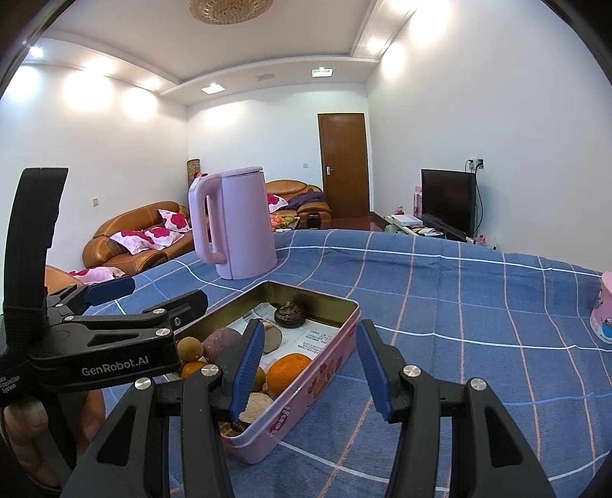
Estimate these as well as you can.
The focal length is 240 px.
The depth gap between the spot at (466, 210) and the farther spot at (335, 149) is 2.63 meters.
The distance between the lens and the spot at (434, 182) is 1.68 meters.
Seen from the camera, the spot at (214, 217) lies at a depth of 0.41 meters.
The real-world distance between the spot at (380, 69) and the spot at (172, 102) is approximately 3.68 meters.
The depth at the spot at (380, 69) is 2.55 meters.
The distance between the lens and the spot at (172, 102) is 3.08 meters.
